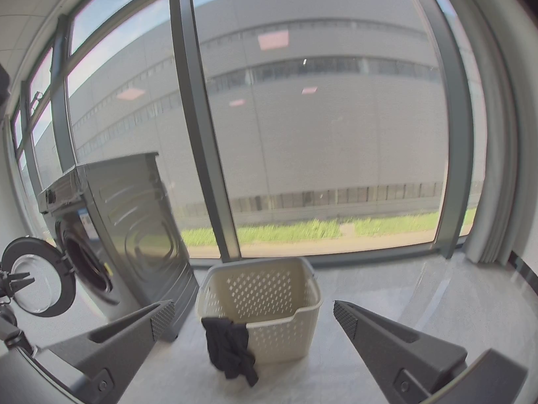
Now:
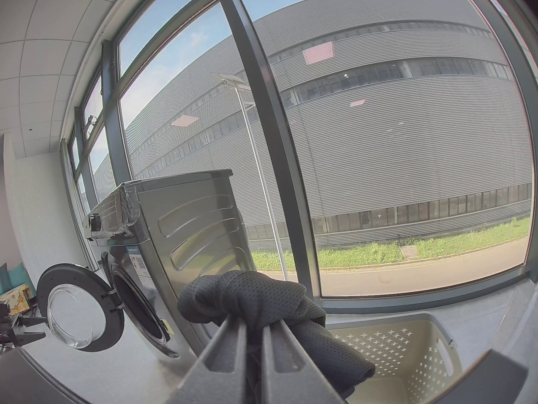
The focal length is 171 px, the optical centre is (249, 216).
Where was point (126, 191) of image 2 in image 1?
[78, 170]
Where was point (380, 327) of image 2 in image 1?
[263, 268]
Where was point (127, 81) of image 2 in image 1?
[77, 58]
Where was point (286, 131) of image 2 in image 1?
[206, 119]
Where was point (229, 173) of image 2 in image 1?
[157, 155]
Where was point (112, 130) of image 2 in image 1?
[58, 105]
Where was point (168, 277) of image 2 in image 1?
[107, 229]
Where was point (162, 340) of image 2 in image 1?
[107, 290]
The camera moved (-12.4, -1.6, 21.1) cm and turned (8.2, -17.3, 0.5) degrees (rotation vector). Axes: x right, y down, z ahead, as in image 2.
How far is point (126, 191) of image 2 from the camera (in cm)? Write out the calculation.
In image 1: (78, 170)
Lens distortion: too large to triangulate
Estimated depth ≈ 29.7 cm
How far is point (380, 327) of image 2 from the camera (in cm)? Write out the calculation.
In image 1: (263, 268)
Lens distortion: too large to triangulate
Estimated depth ≈ 36.0 cm
